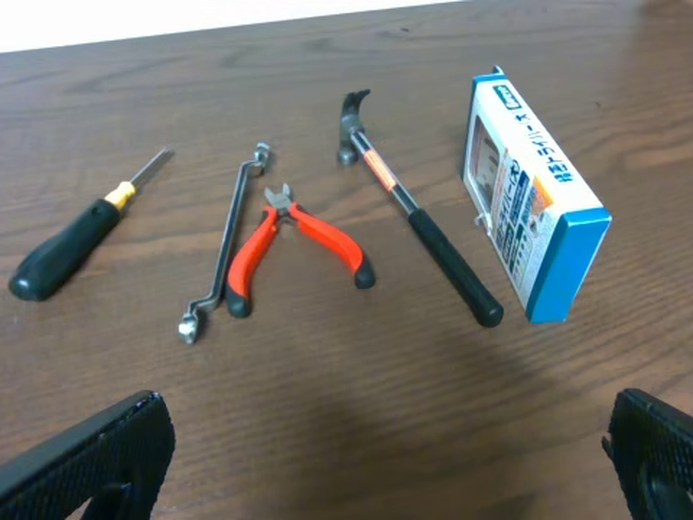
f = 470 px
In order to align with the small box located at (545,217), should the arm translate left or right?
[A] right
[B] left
[A] right
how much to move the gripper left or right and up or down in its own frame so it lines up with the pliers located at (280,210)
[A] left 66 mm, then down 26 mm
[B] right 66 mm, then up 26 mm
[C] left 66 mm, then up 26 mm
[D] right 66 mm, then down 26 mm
[A] left 66 mm, then down 26 mm
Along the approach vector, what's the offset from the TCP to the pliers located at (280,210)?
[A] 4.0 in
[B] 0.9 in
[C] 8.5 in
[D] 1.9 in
[C] 8.5 in
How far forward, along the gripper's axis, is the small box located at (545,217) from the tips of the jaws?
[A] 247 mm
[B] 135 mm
[B] 135 mm
